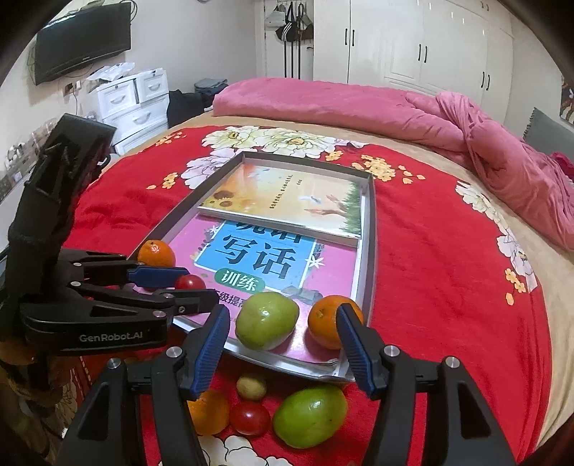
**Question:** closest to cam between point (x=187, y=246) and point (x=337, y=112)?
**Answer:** point (x=187, y=246)

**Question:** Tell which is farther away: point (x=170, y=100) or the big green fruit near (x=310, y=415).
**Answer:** point (x=170, y=100)

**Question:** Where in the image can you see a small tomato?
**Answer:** (x=249, y=417)

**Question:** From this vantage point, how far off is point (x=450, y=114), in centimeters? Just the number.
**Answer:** 53.4

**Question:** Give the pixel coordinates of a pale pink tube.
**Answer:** not visible

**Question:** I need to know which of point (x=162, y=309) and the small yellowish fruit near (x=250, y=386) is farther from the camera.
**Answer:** small yellowish fruit near (x=250, y=386)

